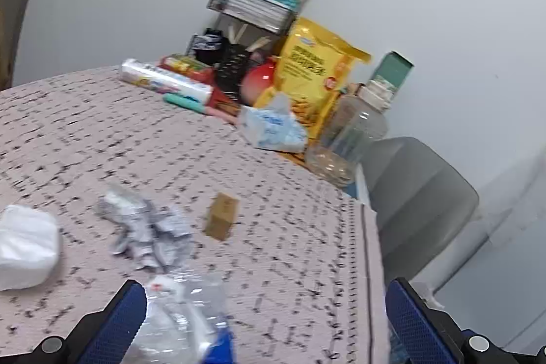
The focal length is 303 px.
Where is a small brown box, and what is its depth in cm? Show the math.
Position in the image: (221, 216)
Edges: (214, 238), (229, 195)
Size in pixels = sqrt((229 - 214)^2 + (238 - 195)^2) = 46 px
Real size ≈ 5.4 cm
Depth = focal length * real size / size in pixels = 303 * 5.4 / 46 = 35.6 cm
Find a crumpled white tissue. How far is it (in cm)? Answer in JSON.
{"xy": [9, 249], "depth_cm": 16.0}
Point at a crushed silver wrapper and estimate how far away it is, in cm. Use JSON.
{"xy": [147, 223], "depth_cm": 23.6}
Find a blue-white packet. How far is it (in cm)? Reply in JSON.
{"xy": [186, 332], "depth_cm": 18.2}
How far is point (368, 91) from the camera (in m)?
0.550
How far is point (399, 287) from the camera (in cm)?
10.0
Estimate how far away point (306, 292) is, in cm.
33.9
